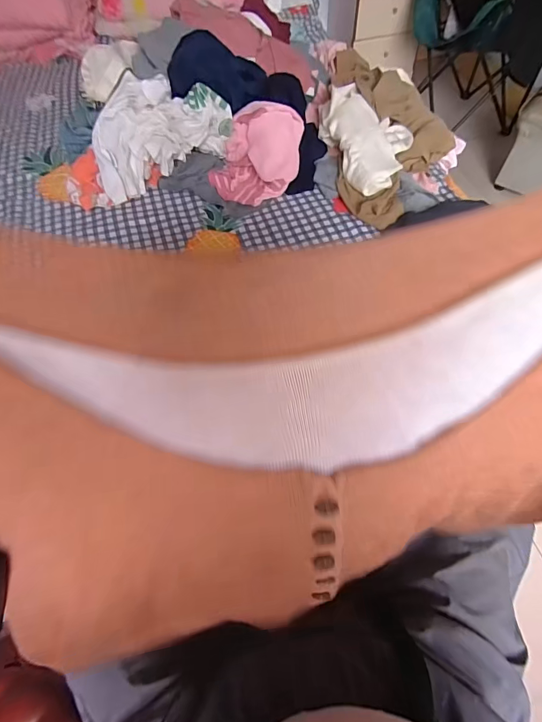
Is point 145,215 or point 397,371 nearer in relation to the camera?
point 397,371

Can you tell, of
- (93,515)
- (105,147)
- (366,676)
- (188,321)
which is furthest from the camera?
(105,147)

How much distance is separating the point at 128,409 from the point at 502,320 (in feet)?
0.50

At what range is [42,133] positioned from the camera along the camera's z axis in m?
1.03

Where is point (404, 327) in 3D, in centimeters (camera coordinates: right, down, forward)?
(5.3, -1.3, 14.5)

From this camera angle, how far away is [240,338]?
5.50 inches

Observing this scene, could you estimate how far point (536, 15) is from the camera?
4.567 ft

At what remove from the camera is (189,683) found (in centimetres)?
41.2

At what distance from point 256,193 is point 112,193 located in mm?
329

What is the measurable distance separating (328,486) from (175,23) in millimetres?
1104

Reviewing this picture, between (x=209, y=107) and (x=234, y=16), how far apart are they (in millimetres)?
260

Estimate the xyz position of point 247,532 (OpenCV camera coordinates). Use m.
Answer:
(-0.011, 0.084, 0.179)

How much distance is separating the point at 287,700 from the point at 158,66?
1.16 metres

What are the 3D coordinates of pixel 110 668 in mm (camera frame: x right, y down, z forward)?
(-191, 368, 440)

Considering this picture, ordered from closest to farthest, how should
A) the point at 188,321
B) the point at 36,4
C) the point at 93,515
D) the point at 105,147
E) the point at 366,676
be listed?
1. the point at 188,321
2. the point at 93,515
3. the point at 366,676
4. the point at 105,147
5. the point at 36,4

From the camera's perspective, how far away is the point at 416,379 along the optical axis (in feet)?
0.51

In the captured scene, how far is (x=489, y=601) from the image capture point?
44.1 centimetres

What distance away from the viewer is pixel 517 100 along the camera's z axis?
63.80 inches

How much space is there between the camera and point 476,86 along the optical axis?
1.82 metres

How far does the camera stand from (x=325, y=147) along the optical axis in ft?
2.96

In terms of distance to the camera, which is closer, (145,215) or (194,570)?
(194,570)

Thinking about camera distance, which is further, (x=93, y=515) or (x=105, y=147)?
(x=105, y=147)

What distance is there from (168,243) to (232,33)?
1.647 ft
